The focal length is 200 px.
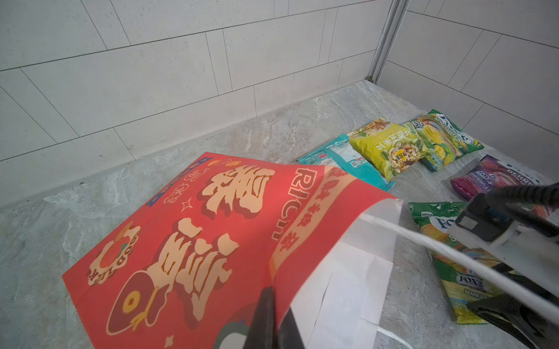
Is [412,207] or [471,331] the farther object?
[412,207]

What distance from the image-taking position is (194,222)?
0.497ft

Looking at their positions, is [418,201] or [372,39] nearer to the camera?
[418,201]

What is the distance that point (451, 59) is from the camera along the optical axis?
21.57 inches

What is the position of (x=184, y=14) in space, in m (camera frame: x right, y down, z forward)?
(-0.163, -0.290, 0.359)

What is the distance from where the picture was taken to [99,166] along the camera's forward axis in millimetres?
436

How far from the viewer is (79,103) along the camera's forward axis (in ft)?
1.173

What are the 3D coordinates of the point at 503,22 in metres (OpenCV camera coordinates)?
(0.529, -0.341, 0.447)

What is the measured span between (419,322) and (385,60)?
0.726 m

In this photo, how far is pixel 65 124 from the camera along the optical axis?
14.31 inches

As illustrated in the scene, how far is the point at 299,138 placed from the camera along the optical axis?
470 mm

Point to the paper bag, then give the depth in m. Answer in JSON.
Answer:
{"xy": [181, 242], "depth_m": 0.148}

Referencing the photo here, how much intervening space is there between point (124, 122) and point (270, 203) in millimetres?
444

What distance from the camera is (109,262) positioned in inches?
7.73

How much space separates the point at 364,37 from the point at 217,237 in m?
0.697

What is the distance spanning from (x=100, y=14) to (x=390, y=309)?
605 millimetres

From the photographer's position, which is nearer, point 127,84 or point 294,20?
point 127,84

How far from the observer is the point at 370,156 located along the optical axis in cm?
42.3
